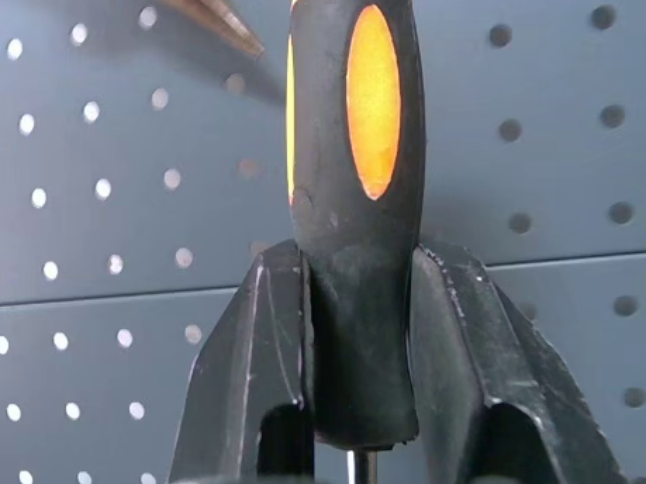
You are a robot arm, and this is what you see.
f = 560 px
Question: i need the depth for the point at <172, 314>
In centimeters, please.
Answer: Maybe 18.3 cm.

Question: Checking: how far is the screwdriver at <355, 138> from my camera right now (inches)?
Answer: Roughly 3.4 in.

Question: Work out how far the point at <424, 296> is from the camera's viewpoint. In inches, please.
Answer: I'd say 3.2 in.

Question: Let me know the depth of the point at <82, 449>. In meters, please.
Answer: Its depth is about 0.194 m.

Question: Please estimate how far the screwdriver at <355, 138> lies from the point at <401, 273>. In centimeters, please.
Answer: 2.2 cm

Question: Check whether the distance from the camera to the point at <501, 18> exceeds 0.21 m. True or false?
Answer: False.

